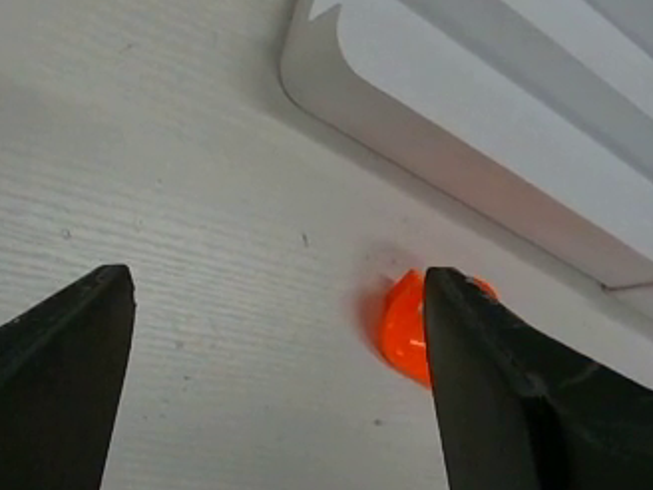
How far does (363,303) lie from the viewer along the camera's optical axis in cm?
30.0

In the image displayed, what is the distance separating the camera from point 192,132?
0.27m

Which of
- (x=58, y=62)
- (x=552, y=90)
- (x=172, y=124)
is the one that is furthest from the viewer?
(x=552, y=90)

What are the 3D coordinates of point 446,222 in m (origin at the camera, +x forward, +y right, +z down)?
(0.335, 0.052, -0.010)

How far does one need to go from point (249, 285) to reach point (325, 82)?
0.08 meters

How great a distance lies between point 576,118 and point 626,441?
1.157ft

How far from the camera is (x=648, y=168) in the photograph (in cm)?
42.4

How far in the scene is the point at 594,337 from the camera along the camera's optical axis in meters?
0.38

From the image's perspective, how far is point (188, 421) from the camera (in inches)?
9.81

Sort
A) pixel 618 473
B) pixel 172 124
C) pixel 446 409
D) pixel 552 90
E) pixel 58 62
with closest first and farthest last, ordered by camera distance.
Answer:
pixel 618 473, pixel 446 409, pixel 58 62, pixel 172 124, pixel 552 90

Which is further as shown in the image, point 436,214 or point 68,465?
point 436,214

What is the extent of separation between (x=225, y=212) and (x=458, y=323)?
16.2 cm

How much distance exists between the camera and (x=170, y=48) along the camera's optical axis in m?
0.27

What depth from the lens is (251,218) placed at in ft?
0.90

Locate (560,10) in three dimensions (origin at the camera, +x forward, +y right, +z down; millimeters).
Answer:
(410, 125, -125)

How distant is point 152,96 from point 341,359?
0.380 ft

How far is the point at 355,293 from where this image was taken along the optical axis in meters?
0.30

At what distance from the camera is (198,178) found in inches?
10.44

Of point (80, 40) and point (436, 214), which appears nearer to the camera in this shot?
point (80, 40)

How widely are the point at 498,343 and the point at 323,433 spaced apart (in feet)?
0.61

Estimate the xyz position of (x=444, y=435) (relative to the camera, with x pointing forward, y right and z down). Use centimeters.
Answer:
(13.3, 2.0, 3.2)

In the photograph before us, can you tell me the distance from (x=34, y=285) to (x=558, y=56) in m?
0.25
